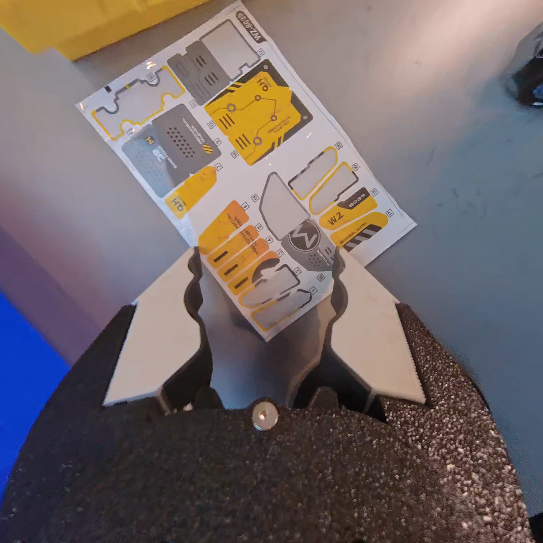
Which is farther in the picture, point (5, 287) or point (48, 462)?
point (5, 287)

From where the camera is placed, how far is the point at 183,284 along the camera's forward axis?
0.326ft

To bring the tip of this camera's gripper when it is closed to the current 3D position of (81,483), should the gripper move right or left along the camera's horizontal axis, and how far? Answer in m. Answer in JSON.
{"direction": "left", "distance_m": 0.037}

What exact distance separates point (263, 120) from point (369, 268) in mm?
122

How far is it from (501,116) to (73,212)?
0.974 feet

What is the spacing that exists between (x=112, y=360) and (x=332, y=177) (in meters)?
0.153

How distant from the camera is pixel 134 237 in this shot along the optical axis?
149mm

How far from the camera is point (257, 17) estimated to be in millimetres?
154

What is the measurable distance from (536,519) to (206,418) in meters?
0.258

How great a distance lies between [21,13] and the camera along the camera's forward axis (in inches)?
4.19

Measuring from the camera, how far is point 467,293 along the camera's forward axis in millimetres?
156

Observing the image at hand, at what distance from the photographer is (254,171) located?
6.00 inches

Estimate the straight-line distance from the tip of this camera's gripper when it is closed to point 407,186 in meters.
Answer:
0.103

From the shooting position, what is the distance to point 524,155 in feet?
0.521

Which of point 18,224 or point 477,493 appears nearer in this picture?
point 477,493

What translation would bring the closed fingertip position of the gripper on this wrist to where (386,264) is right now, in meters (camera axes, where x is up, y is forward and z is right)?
(-0.009, 0.002, 0.078)

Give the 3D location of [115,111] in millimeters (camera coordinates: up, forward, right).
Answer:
(104, 149, -102)

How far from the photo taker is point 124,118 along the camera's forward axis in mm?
149

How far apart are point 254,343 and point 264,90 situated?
0.557ft

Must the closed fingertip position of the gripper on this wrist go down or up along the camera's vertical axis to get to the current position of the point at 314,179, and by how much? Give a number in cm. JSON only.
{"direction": "up", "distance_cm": 4.8}

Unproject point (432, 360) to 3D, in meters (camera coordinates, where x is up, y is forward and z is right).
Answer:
(-0.027, 0.069, 0.049)

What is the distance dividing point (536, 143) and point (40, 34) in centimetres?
30.8

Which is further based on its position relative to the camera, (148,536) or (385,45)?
(385,45)

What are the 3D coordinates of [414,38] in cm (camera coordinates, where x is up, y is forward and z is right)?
(16.1, 15.7, 9.9)

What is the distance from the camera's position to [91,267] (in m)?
0.147
